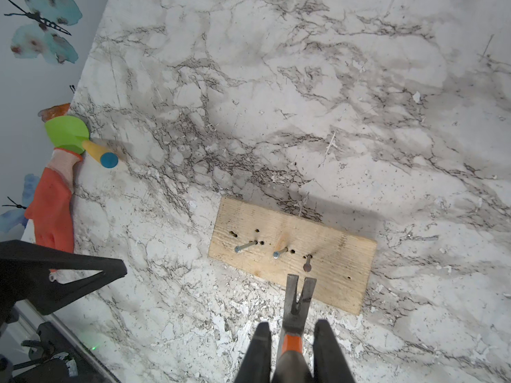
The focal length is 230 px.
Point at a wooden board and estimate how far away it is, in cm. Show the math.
Pixel: (340, 251)
Opposite edges: (214, 229), (368, 278)
Span in pixels = √((368 - 214)² + (278 - 229)²) = 162 px
Real span ≈ 19.8 cm
Distance from the camera = focal length · real span / span in pixels = 230 · 19.8 / 162 = 28.1 cm
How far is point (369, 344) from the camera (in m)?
0.280
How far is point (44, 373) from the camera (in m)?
0.376
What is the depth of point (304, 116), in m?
0.321
